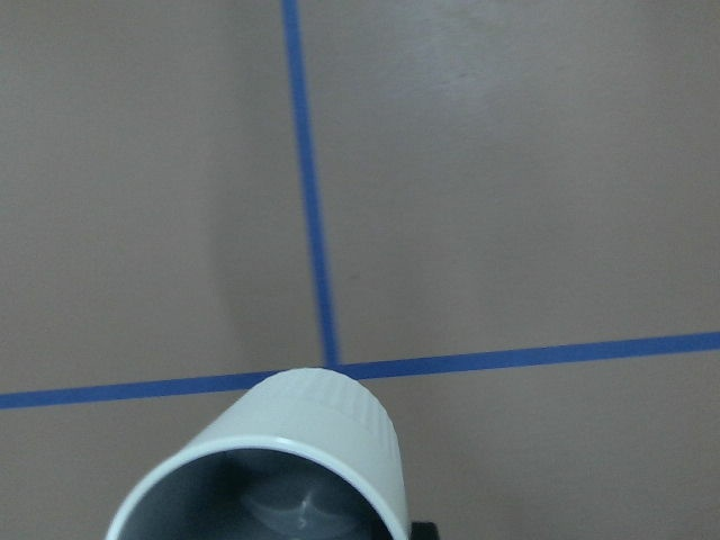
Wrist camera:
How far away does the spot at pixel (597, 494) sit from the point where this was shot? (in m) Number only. 0.294
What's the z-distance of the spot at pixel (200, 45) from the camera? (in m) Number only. 0.328
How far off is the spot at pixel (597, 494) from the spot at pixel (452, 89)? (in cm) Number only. 24.7
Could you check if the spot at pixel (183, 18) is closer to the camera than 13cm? No.
